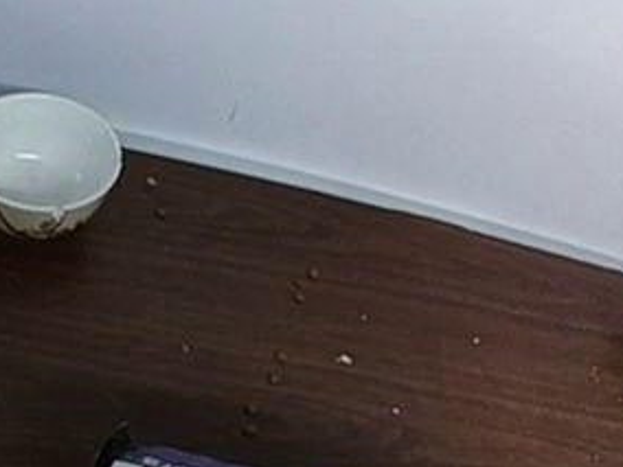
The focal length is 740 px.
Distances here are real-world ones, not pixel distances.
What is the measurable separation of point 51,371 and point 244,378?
5.38 inches

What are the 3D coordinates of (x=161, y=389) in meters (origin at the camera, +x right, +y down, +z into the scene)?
(-0.101, 0.104, 0.481)

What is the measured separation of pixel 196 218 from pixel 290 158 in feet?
0.42

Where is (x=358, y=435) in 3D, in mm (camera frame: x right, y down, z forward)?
(35, 146, 522)

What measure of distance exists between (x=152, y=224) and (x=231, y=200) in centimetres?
8.0

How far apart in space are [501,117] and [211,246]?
293 millimetres

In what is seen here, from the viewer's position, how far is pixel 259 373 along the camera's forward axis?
0.52m

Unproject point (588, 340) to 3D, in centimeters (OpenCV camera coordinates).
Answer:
(28.0, 10.3, 70.2)

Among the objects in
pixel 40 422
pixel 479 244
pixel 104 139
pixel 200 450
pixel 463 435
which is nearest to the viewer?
pixel 40 422

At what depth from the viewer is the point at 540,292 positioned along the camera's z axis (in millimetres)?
715

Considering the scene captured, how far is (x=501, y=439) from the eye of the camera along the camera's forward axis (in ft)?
1.88

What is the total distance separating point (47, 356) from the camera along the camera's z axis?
0.46 meters

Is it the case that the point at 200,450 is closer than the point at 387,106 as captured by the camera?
Yes

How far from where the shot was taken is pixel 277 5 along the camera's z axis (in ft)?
1.85

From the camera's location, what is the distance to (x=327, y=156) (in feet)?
2.25

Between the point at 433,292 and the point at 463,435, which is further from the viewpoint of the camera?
the point at 433,292

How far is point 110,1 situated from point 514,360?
457 millimetres

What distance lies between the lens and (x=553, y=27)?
59.6cm

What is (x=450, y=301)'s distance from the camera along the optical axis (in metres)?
0.65

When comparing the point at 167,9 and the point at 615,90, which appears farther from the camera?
the point at 615,90

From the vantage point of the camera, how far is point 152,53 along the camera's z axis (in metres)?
0.58

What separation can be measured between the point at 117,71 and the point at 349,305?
0.27 metres

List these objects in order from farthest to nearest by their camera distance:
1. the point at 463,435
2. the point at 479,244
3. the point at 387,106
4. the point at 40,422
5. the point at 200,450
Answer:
the point at 479,244, the point at 387,106, the point at 463,435, the point at 200,450, the point at 40,422
